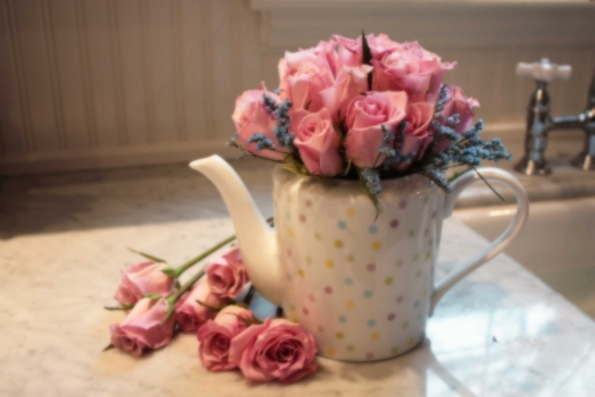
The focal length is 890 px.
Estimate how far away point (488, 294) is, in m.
0.709
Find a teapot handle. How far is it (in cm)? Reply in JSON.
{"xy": [493, 244], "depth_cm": 64.9}
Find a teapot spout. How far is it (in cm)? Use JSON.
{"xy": [246, 226], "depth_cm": 65.7}
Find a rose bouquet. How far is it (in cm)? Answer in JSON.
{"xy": [362, 114], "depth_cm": 55.0}
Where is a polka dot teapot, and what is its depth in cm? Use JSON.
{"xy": [352, 254], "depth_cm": 58.9}
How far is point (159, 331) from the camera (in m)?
0.639
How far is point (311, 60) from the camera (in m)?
0.594
